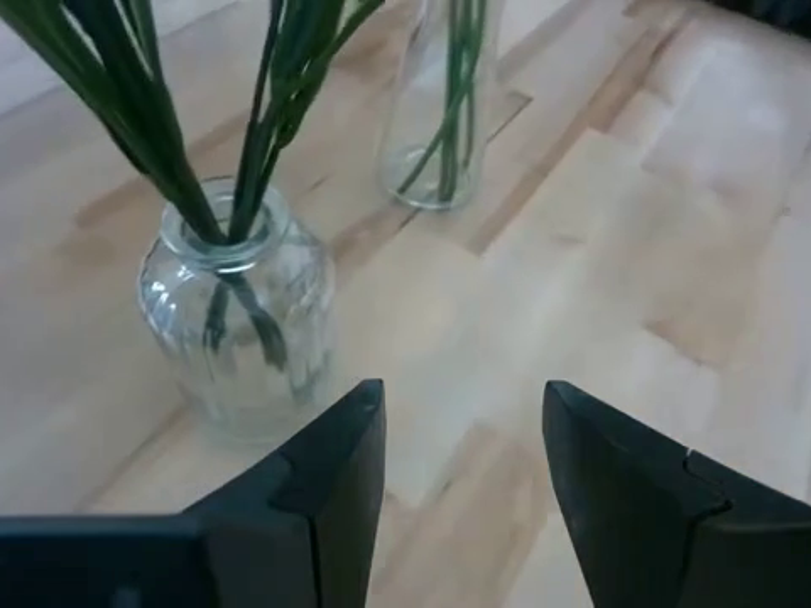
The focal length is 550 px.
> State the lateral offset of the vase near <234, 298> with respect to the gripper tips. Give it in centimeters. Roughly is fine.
6 cm left
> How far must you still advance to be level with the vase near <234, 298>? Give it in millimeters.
About 51 mm
